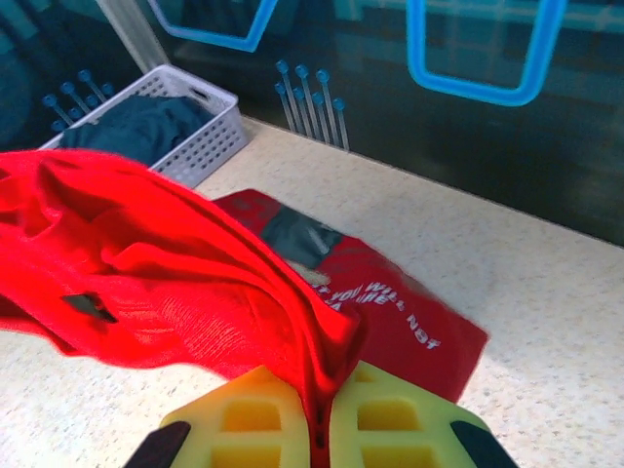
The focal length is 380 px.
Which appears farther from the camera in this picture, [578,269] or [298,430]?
[578,269]

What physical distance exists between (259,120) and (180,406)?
18.91 inches

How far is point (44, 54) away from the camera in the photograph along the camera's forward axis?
0.607m

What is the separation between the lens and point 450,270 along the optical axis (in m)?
0.440

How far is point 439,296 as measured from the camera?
42.4 centimetres

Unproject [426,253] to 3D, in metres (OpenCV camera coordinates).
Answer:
(0.136, 0.018, 0.459)

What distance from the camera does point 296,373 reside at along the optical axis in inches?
2.90

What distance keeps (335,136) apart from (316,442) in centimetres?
55.0

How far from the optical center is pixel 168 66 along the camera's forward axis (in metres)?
0.707

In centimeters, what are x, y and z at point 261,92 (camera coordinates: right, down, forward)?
(-8.4, -23.6, 61.6)

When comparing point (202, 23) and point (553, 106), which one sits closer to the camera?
point (553, 106)

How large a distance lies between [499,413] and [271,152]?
47.7 cm

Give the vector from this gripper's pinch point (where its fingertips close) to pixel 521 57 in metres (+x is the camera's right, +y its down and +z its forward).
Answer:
(0.180, -0.193, 0.238)

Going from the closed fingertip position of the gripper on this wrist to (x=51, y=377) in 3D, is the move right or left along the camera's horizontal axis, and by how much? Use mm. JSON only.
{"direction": "left", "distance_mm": 335}

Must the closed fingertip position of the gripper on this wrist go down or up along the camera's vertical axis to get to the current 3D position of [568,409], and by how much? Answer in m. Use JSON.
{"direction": "down", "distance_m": 0.119}

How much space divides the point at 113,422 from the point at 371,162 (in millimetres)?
468

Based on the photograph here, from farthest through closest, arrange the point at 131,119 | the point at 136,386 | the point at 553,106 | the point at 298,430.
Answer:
the point at 131,119 > the point at 136,386 > the point at 553,106 > the point at 298,430

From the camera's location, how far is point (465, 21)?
33.7 cm

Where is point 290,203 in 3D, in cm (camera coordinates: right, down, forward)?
(-3.4, -5.0, 55.4)

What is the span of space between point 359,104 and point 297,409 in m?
0.481

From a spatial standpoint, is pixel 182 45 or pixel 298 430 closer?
pixel 298 430

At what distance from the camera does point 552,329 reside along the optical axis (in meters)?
0.379

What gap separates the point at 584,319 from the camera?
14.84 inches

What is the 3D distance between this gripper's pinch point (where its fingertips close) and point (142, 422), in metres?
0.415

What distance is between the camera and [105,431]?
423 mm

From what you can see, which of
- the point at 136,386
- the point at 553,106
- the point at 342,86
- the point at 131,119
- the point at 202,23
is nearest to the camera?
the point at 553,106

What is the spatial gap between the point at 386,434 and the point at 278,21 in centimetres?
52.0
